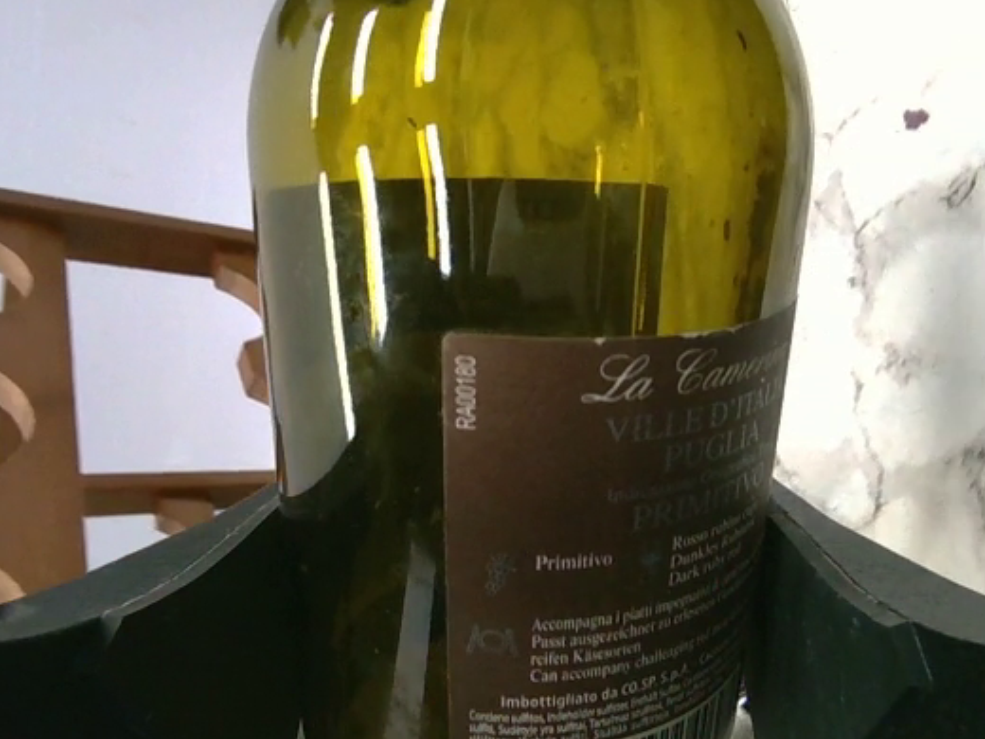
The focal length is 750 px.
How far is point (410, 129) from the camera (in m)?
0.07
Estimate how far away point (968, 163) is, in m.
0.25
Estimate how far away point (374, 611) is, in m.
0.09
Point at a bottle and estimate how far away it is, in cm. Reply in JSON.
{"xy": [533, 146], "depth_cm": 7.5}
